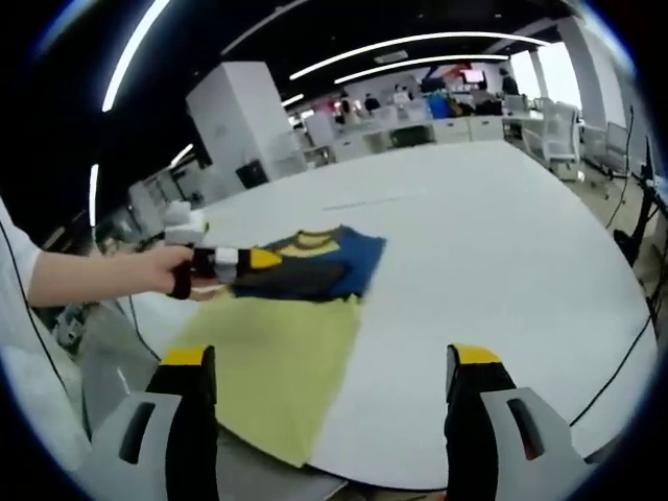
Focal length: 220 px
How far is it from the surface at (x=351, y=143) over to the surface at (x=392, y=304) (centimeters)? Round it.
about 241 cm
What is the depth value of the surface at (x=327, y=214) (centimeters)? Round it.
about 62 cm
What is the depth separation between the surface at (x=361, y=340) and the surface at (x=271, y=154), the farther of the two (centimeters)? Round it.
about 265 cm
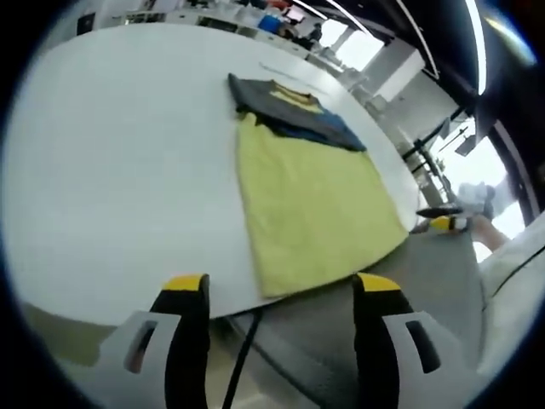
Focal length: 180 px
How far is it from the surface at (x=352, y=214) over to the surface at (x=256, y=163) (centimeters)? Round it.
about 16 cm
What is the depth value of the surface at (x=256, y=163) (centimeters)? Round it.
about 21 cm
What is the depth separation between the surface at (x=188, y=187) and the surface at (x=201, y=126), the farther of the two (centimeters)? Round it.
about 5 cm
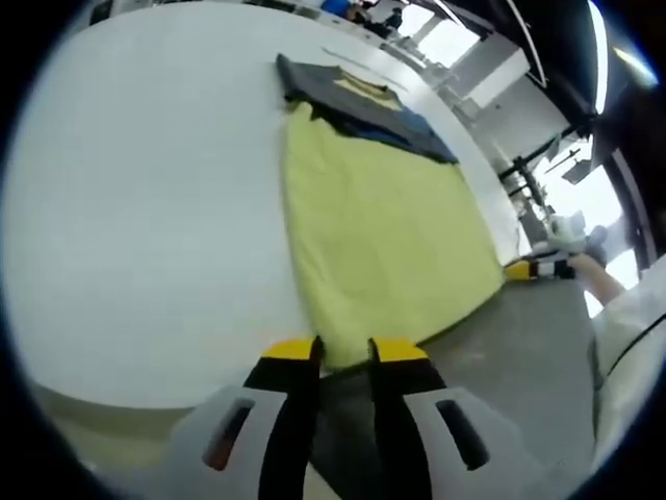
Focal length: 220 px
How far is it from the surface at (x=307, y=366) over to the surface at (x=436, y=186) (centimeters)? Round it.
about 29 cm
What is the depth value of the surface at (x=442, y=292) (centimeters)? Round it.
about 20 cm
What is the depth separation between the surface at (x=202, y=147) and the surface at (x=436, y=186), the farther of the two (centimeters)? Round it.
about 15 cm
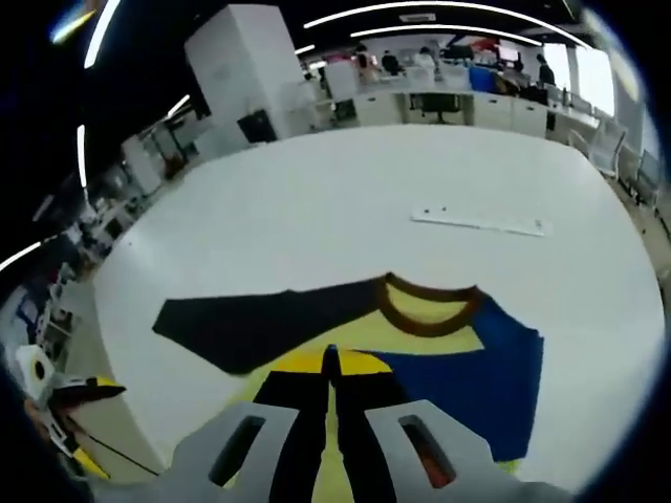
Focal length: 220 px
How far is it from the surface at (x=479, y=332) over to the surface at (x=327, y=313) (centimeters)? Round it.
about 20 cm
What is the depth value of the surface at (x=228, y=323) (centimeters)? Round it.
about 32 cm
